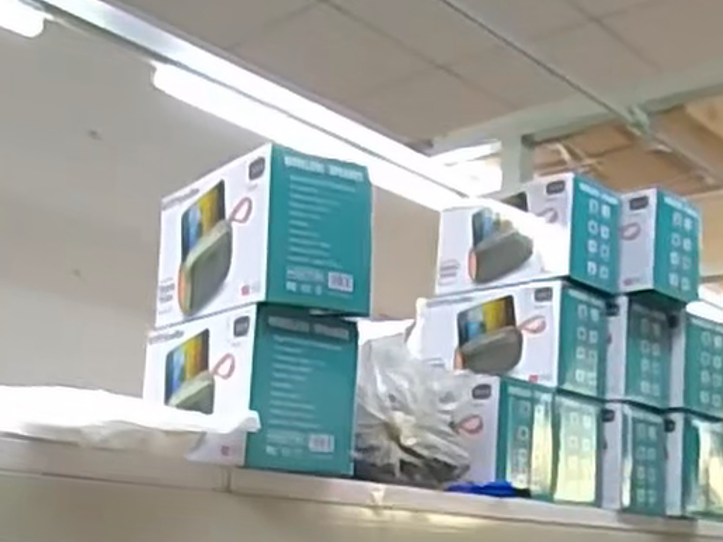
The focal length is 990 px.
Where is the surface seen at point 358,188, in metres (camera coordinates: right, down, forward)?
(-0.002, -0.056, 0.680)

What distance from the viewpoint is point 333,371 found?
2.179 feet

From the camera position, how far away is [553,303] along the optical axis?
967 millimetres

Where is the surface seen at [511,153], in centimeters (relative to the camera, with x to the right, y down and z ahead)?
(25.3, -19.7, 171.2)

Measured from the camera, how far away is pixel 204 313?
69.6cm

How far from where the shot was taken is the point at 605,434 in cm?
98.8

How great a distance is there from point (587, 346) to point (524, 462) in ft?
0.491

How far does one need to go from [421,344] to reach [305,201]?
467 millimetres

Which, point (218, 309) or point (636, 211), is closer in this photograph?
point (218, 309)

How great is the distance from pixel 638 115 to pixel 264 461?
44.01 inches

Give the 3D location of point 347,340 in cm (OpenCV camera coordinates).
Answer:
(-1.0, 4.7, 67.1)

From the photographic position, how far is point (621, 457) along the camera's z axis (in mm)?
991

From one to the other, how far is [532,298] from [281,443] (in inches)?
16.69

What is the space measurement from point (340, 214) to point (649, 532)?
53.9 cm

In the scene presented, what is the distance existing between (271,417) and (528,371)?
40.0cm

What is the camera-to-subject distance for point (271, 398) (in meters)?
0.626

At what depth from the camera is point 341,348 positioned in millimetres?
670

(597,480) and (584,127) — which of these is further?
(584,127)

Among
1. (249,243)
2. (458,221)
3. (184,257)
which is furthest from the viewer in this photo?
(458,221)

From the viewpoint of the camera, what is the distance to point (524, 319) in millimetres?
984

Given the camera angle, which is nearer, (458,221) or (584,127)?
(458,221)

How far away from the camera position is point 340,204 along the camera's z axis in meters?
0.671

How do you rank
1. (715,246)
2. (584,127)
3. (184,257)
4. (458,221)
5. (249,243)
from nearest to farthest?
(249,243) < (184,257) < (458,221) < (584,127) < (715,246)
